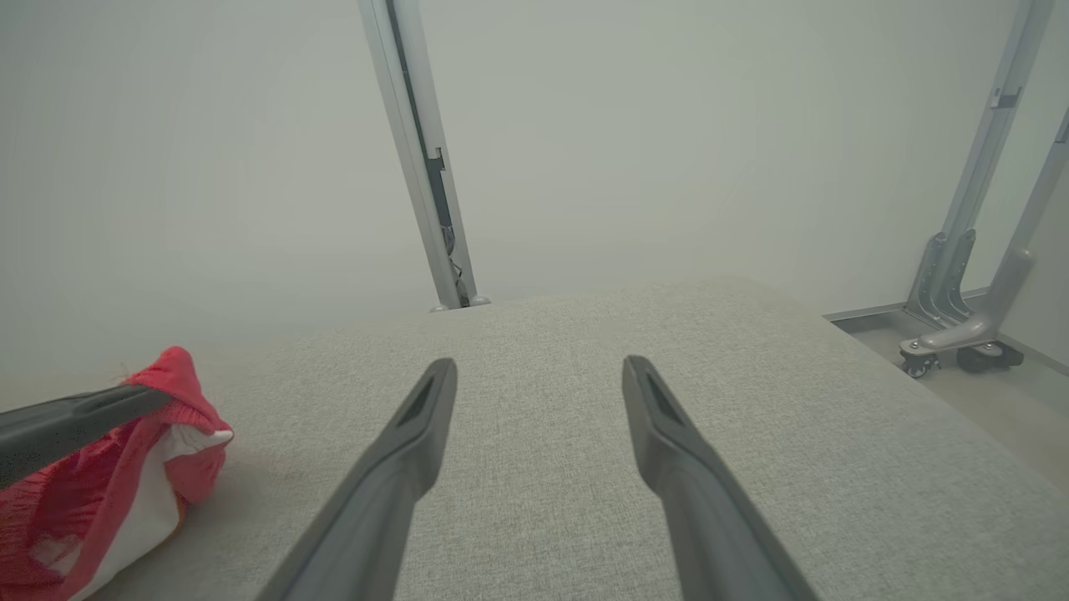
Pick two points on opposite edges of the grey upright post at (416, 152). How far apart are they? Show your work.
True span ≈ 8.0 cm
Endpoints: (398, 157), (448, 146)
Span in the image = √((448 − 398)² + (157 − 146)²) = 51 px
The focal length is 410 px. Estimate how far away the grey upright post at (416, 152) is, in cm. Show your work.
Distance from the camera = focal length × true span / span in the image = 410 × 8.0 / 51 = 64.3 cm
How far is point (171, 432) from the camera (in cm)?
19.5
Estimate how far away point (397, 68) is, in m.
0.587
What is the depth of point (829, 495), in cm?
21.0
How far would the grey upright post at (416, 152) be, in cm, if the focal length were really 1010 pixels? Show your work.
Distance from the camera = focal length × true span / span in the image = 1010 × 8.0 / 51 = 158.4 cm
